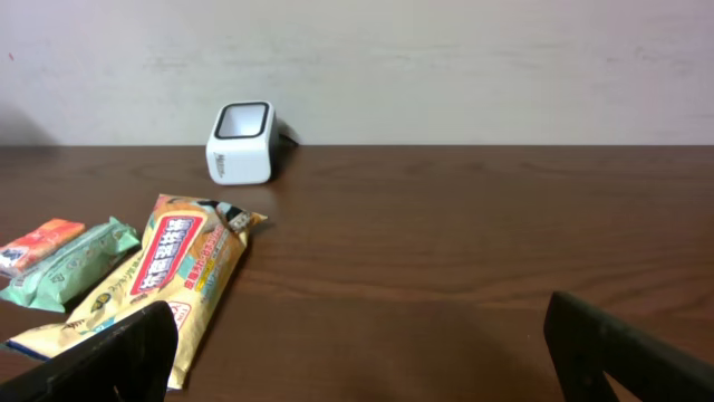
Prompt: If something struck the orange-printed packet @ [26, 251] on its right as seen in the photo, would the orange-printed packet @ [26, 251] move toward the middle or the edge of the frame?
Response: the edge

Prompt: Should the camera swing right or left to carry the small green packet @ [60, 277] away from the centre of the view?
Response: right

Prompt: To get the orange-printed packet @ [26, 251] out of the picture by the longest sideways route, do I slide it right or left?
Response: right

